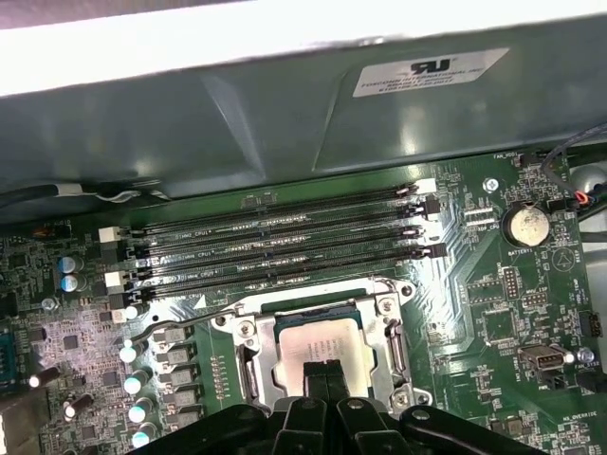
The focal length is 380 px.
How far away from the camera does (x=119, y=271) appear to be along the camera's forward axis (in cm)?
16.8

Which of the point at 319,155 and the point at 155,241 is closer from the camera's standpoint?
the point at 319,155

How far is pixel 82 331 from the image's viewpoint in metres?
0.184

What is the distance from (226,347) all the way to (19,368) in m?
0.101

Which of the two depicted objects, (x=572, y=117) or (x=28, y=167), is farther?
(x=572, y=117)

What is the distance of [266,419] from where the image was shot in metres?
0.106

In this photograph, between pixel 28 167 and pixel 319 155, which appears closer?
pixel 28 167

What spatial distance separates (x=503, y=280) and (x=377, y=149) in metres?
0.103

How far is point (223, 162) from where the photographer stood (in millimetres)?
131

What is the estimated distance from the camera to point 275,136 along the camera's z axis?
10.8 cm

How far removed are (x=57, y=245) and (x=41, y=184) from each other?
0.066m

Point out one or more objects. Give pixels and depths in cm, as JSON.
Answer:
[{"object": "chip", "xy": [328, 341], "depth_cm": 18.0}, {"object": "cover", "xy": [253, 358], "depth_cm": 18.0}]

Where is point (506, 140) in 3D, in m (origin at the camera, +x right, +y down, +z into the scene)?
(0.097, -0.043, 0.177)

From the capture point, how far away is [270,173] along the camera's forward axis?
0.163 meters

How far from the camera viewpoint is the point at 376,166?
18.0cm

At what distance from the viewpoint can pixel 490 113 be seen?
12.1cm

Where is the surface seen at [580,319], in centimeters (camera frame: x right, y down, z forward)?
(14.5, 4.6, 19.3)
